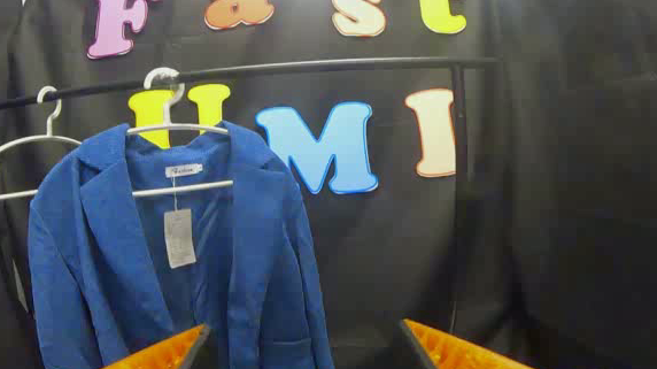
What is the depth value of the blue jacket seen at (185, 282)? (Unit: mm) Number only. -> 482
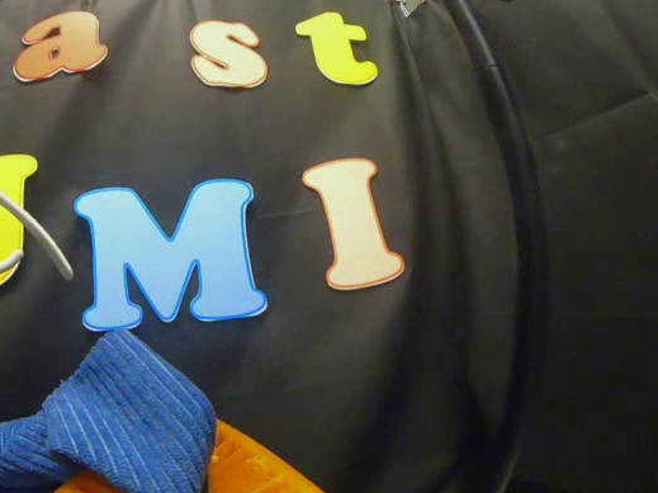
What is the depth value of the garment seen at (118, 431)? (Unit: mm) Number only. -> 94
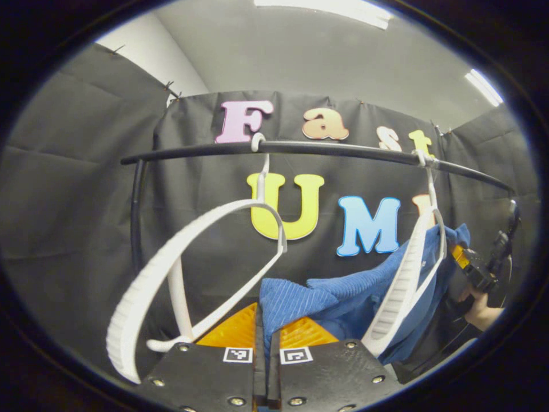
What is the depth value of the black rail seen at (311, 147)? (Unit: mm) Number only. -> 214
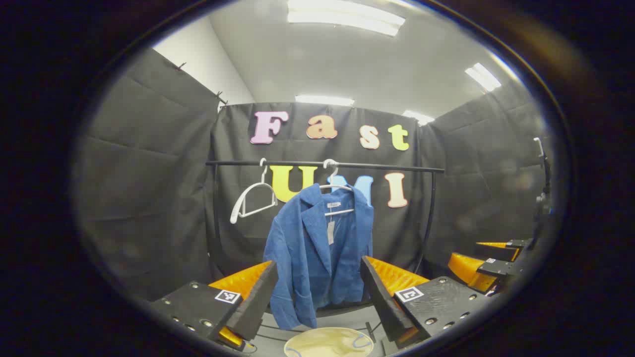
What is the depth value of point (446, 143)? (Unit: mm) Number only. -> 830
